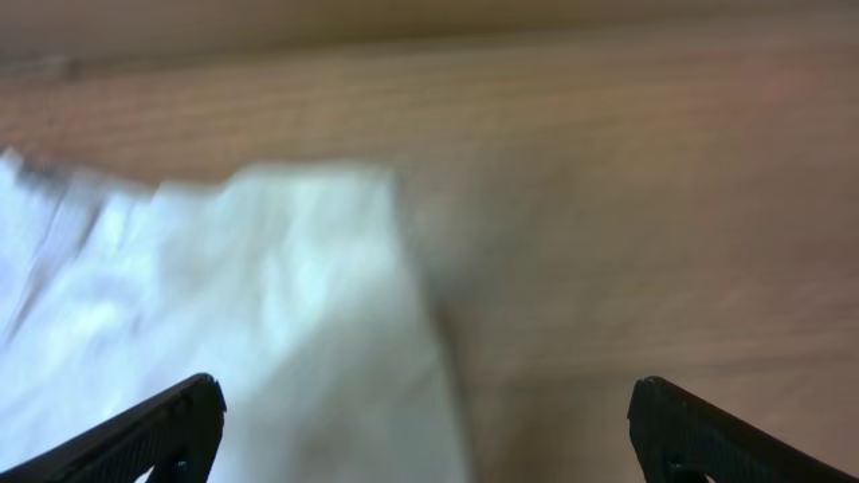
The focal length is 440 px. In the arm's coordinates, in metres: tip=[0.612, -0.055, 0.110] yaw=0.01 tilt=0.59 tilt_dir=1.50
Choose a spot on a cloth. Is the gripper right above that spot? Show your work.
Cloth: pixel (239, 281)
Where the gripper would land: (413, 350)
Error right in the image ≈ -0.083 m
Error up in the image ≈ 0.032 m
Image right, in the arm's axes = (cos(yaw), sin(yaw)) = (cos(0.01), sin(0.01)) = (1.000, 0.010)
Image up, in the arm's axes = (-sin(yaw), cos(yaw)) = (-0.010, 1.000)
Move = error right · image right + error up · image up = -0.083 · (1.000, 0.010) + 0.032 · (-0.010, 1.000) = (-0.083, 0.031) m
Target = tip + move = (0.612, -0.055) + (-0.083, 0.031) = (0.529, -0.024) m
Length of the move = √((-0.083)² + 0.031²) = 0.089 m
Lined up (within 0.02 m)? 0.089 ≥ 0.02, so no
